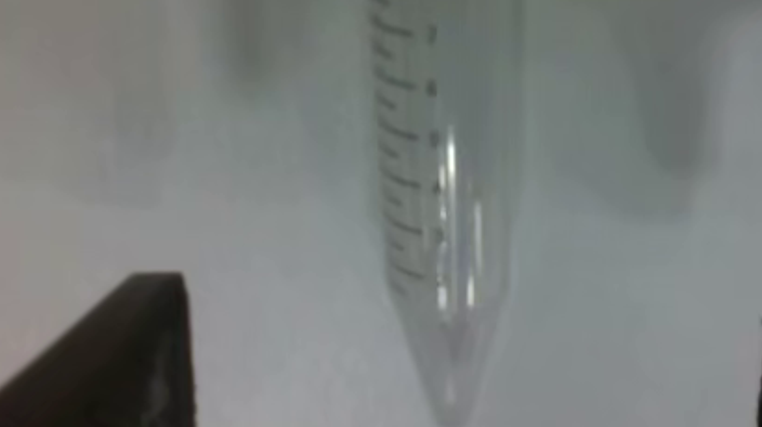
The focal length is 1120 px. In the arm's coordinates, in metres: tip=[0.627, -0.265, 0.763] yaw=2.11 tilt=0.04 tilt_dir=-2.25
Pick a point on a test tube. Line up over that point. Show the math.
Test tube: pixel (441, 43)
Going straight down, the gripper lands at: (469, 187)
Offset right in the picture ≈ -0.004 m
Offset up in the picture ≈ 0.022 m
Picture right, in the arm's axes = (cos(yaw), sin(yaw)) = (cos(2.11), sin(2.11)) = (-0.513, 0.858)
Picture up, in the arm's axes = (-sin(yaw), cos(yaw)) = (-0.858, -0.513)
Move = offset right × picture right + offset up × picture up = -0.004 × (-0.513, 0.858) + 0.022 × (-0.858, -0.513) = (-0.017, -0.015) m
New position = tip + move = (0.627, -0.265) + (-0.017, -0.015) = (0.610, -0.280) m
Length of the move = √((-0.017)² + (-0.015)²) = 0.023 m
Lined up to begin with (within 0.02 m)? 0.023 ≥ 0.02, so no
